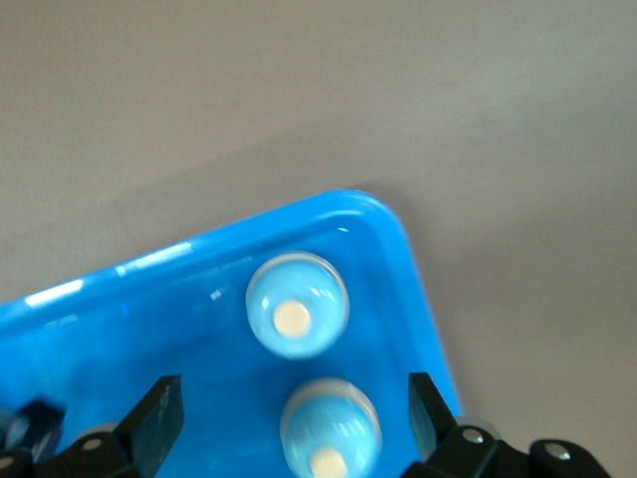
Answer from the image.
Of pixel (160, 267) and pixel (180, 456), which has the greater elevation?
It's pixel (160, 267).
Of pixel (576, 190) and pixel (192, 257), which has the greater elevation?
Pixel (192, 257) is higher.
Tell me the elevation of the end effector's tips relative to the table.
The drop is 93 mm.
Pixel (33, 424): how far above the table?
Its height is 43 mm.
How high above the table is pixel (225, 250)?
It's 33 mm up.
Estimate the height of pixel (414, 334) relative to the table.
Its height is 32 mm.
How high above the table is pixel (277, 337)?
It's 43 mm up.
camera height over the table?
It's 248 mm up.
